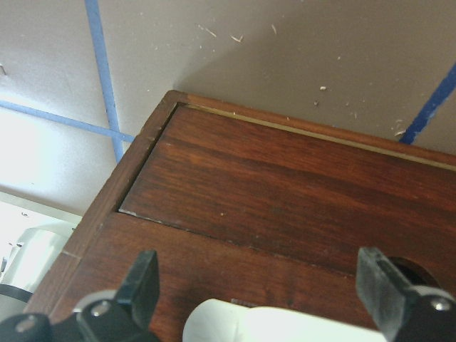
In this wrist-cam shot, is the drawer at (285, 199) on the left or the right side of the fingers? Right.
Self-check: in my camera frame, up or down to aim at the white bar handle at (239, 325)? Down.
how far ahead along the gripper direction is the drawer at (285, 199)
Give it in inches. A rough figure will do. 2 in.
